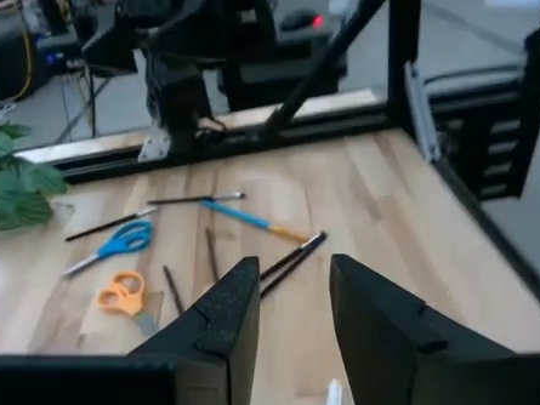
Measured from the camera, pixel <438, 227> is 18.0 in away.
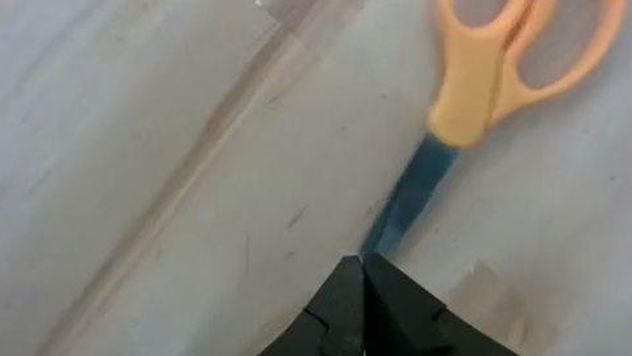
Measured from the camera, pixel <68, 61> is 5.4 in away.
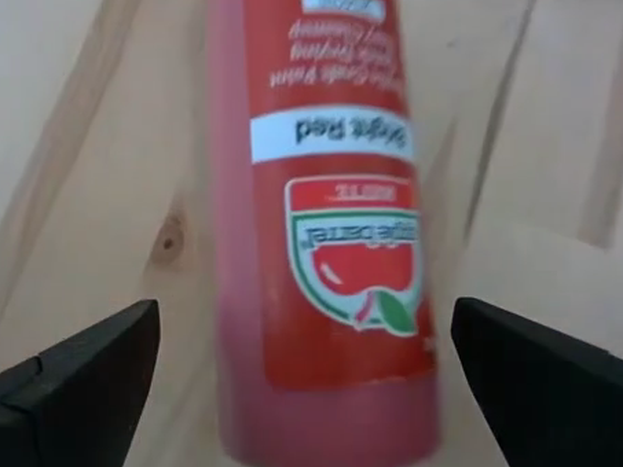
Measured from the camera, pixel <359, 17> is 3.6 in away.
